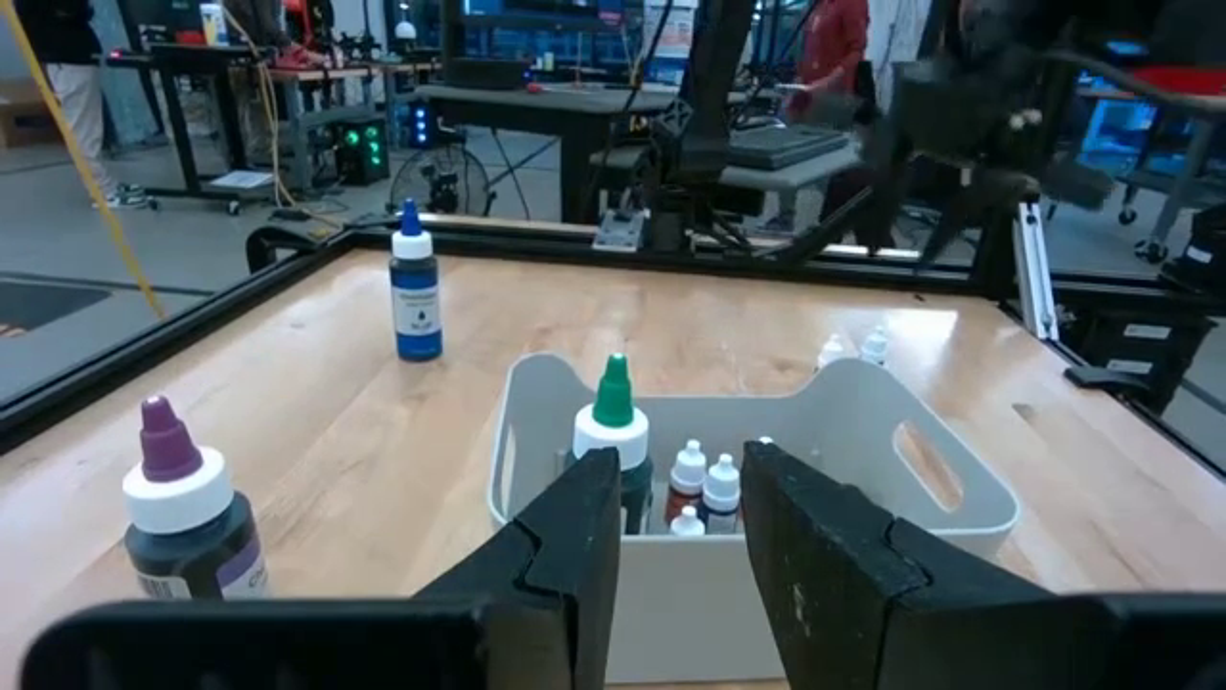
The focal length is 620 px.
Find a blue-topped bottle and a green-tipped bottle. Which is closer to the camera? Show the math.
Blue-topped bottle: pixel (414, 267), depth ≈ 43.2 cm
Green-tipped bottle: pixel (610, 422), depth ≈ 24.4 cm
Comparison: 24.4 < 43.2
Closer to the camera: green-tipped bottle
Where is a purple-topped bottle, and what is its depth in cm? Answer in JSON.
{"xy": [188, 539], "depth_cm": 18.4}
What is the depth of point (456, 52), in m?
1.130
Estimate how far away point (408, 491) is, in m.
0.328
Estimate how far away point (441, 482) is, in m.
0.336
